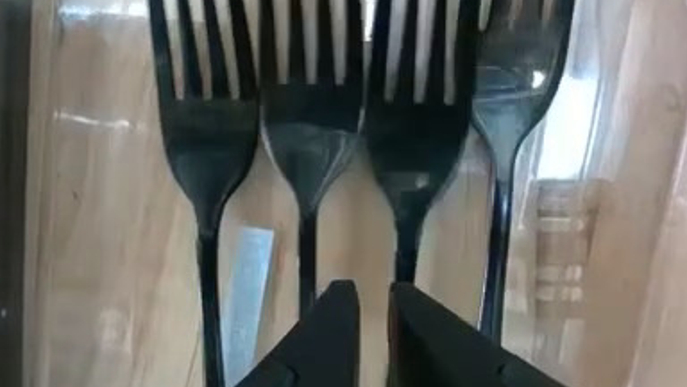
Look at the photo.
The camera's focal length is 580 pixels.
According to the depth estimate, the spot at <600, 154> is 13.3 cm from the camera.
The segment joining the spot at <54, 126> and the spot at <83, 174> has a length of 1.4 cm.
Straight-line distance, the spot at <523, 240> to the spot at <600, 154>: 2.6 cm.
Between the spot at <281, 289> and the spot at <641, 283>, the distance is 8.4 cm.
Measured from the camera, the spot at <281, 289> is 13.8 cm away.
